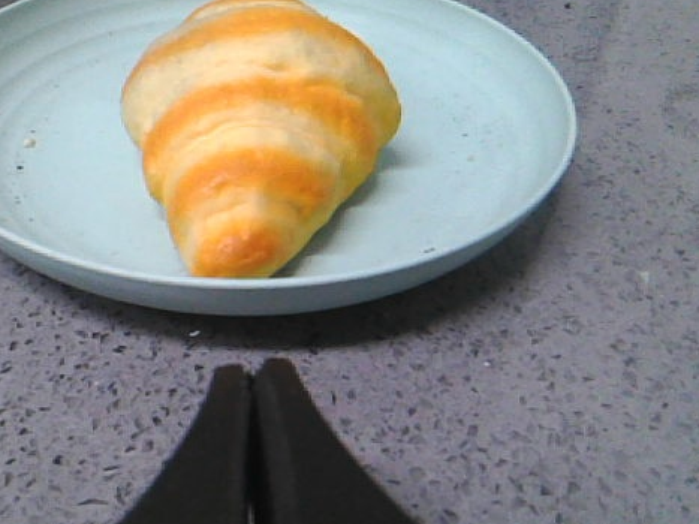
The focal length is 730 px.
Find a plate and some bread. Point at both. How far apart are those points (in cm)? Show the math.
Plate: pixel (17, 133), depth ≈ 25.1 cm
Bread: pixel (259, 111), depth ≈ 19.5 cm
Offset across the image ≈ 8.3 cm
Depth offset = 25.1 − 19.5 = 5.6 cm
Distance = √(offset across the image² + depth offset²) = √(8.3² + 5.6²) = 10.0 cm
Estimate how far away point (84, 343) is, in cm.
18.3
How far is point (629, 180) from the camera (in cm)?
24.3
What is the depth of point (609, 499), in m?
0.152
